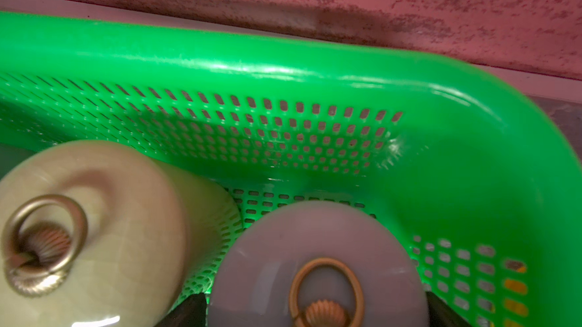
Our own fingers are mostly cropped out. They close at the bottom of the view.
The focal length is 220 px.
Question: How far past the fingertips, in the pointing direction, is the green basket at column 394, row 132 in meters? Roughly is fine. Just the number.
Answer: 0.05

Question: hmm, the green basket at column 394, row 132... left of my hand or right?
Answer: right

